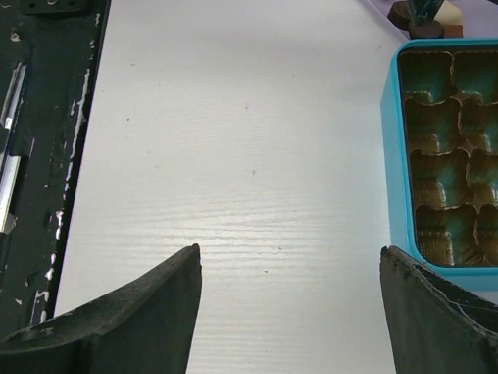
To sit at the horizontal centre of the frame, the lilac tray near x=490, y=21 should move left.
To get the chocolate near x=398, y=14 to the position of the lilac tray near x=490, y=21, move it in camera terms 0.09 meters to the right, 0.00 meters down and 0.01 meters forward.
